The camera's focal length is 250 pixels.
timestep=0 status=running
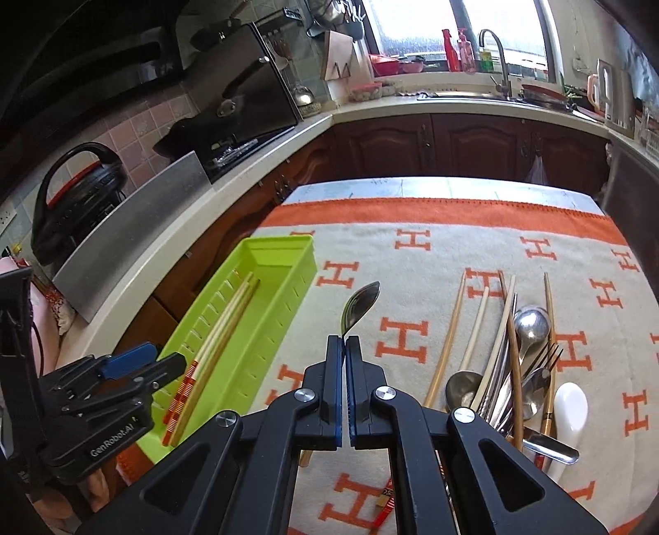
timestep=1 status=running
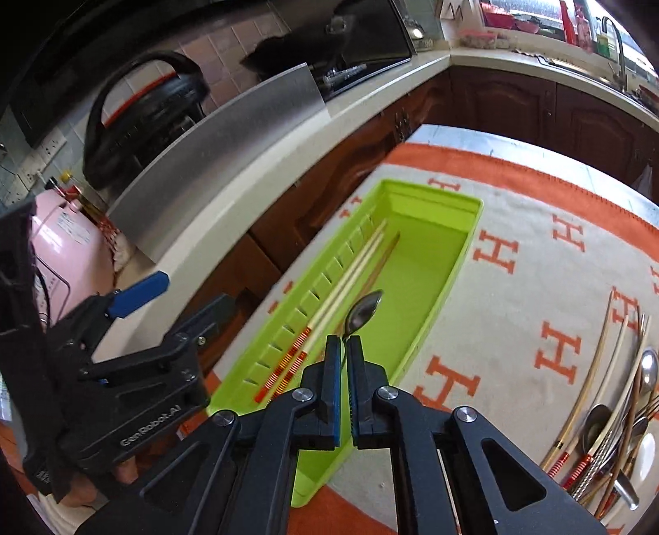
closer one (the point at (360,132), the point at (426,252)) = The point at (426,252).
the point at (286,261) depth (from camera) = 0.365 m.
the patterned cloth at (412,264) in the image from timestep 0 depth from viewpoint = 0.288 m.
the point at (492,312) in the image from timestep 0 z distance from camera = 0.215 m.
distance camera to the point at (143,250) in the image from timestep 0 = 0.315 m.
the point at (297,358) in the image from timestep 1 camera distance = 0.223 m.
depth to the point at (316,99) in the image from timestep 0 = 0.877 m.
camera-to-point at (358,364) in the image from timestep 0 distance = 0.098 m.
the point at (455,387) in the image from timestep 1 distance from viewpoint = 0.174 m.
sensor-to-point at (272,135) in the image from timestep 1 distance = 0.297 m.
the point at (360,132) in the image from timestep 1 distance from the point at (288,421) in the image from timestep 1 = 0.427 m.
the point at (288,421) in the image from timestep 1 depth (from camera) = 0.066 m.
